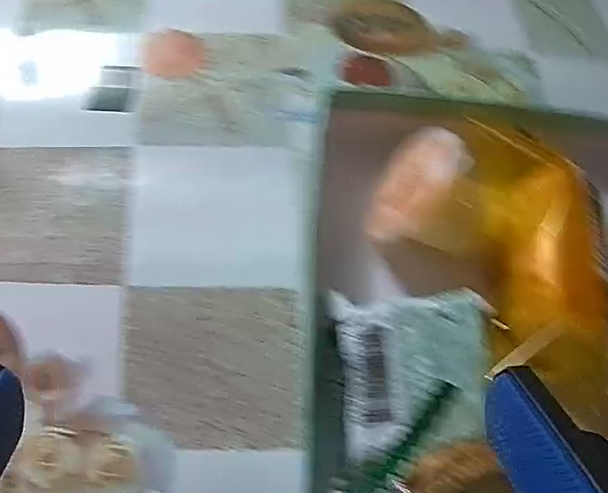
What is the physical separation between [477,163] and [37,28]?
212 millimetres

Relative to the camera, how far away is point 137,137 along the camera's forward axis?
9.19 inches

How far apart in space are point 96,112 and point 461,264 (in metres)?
0.166

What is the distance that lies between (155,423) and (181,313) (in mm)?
42

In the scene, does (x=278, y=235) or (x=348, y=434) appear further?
(x=278, y=235)

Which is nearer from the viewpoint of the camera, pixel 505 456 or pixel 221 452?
pixel 505 456

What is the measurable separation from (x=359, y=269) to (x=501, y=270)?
0.181ft

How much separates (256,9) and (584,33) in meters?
0.189

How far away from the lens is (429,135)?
21.5 centimetres

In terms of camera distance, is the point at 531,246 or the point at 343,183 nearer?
the point at 531,246

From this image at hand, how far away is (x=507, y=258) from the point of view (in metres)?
0.210

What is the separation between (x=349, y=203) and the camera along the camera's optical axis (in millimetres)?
233

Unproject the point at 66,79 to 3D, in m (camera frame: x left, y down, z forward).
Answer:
(0.106, -0.075, 0.239)

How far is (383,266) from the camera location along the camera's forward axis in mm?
226

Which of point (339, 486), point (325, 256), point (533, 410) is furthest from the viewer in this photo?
point (325, 256)

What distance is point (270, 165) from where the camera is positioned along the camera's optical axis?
237mm

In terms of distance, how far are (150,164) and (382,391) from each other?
128 millimetres

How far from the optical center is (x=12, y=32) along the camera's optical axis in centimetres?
24.5

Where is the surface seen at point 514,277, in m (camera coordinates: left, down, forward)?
(-0.077, 0.012, 0.203)

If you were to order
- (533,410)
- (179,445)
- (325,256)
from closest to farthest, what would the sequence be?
(533,410) → (179,445) → (325,256)

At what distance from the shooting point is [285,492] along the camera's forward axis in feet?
0.636

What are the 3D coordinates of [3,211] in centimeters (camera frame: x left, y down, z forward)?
(12.2, -1.3, 21.4)

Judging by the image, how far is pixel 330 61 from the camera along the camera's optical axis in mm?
261
